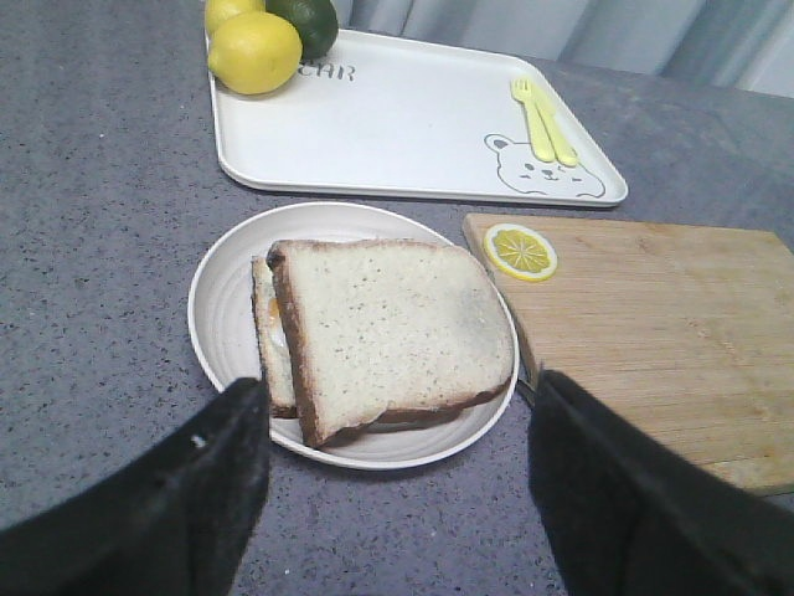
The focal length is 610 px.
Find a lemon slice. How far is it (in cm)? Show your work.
Position in the image: (520, 251)
Endpoints: (485, 235), (555, 270)
Size in pixels = √((555 − 485)² + (270 − 235)²) = 78 px
Real size ≈ 5.7 cm
Distance = focal length × real size / size in pixels = 610 × 5.7 / 78 = 44.6 cm
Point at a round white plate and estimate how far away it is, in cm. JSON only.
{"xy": [217, 309], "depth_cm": 35.5}
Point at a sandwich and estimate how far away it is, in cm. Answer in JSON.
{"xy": [372, 342], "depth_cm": 32.1}
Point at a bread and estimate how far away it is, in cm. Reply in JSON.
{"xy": [405, 325], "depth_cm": 33.5}
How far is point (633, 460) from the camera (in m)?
0.082
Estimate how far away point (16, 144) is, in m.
0.414
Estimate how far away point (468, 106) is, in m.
0.619
